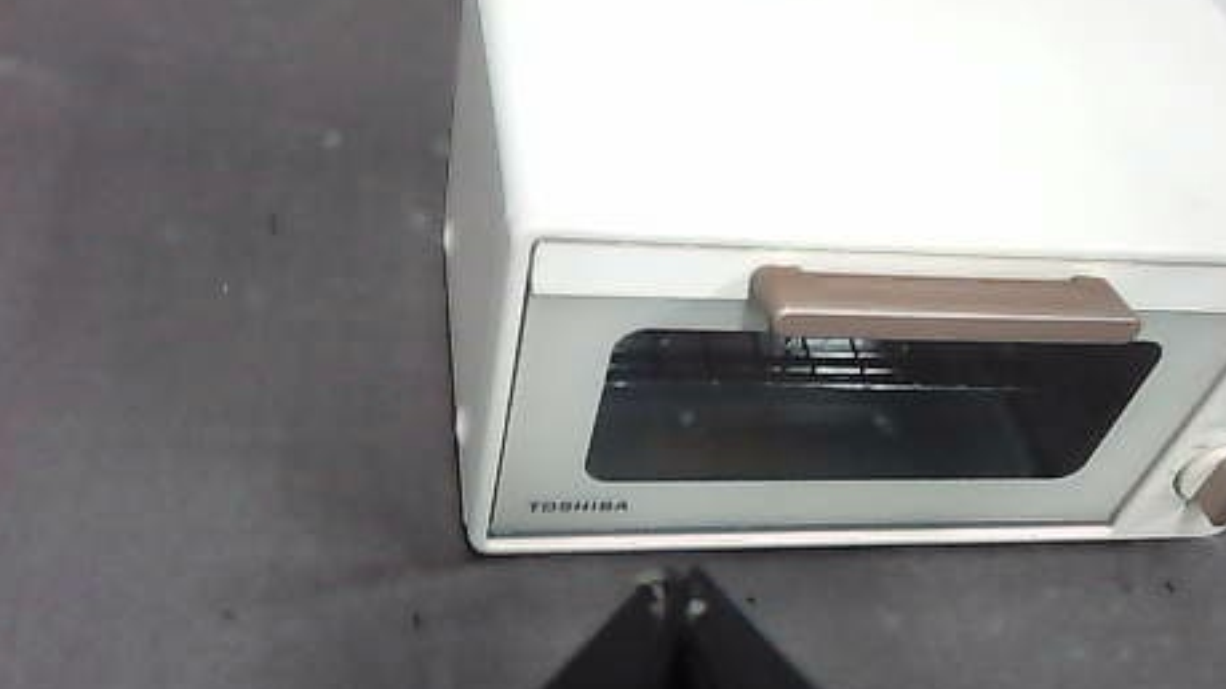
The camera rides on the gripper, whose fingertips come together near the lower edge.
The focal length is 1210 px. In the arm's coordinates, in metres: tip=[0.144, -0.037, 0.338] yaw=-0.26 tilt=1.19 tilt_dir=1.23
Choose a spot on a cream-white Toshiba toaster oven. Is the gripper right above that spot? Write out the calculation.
Cream-white Toshiba toaster oven: pixel (845, 249)
Going straight down, the gripper lands: below the image
Offset right in the image: about 0.079 m
Offset up in the image: about 0.249 m
Image right, in the arm's axes = (cos(yaw), sin(yaw)) = (cos(-0.26), sin(-0.26)) = (0.966, -0.257)
Image up, in the arm's axes = (-sin(yaw), cos(yaw)) = (0.257, 0.966)
Move = offset right * image right + offset up * image up = 0.079 * (0.966, -0.257) + 0.249 * (0.257, 0.966) = (0.140, 0.220) m
Goal = tip + move = (0.144, -0.037) + (0.140, 0.220) = (0.284, 0.183) m
Distance to move = sqrt(0.140^2 + 0.220^2) = 0.261 m
Lined up (within 0.02 m)? 0.261 >= 0.02, so no
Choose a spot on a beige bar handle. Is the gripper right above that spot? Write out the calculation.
Beige bar handle: pixel (885, 308)
Going straight down, the gripper lands: below the image
Offset right in the image: about 0.092 m
Offset up in the image: about 0.227 m
Image right, in the arm's axes = (cos(yaw), sin(yaw)) = (cos(-0.26), sin(-0.26)) = (0.966, -0.257)
Image up, in the arm's axes = (-sin(yaw), cos(yaw)) = (0.257, 0.966)
Move = offset right * image right + offset up * image up = 0.092 * (0.966, -0.257) + 0.227 * (0.257, 0.966) = (0.147, 0.196) m
Goal = tip + move = (0.144, -0.037) + (0.147, 0.196) = (0.291, 0.159) m
Distance to move = sqrt(0.147^2 + 0.196^2) = 0.245 m
Lined up (within 0.02 m)? 0.245 >= 0.02, so no
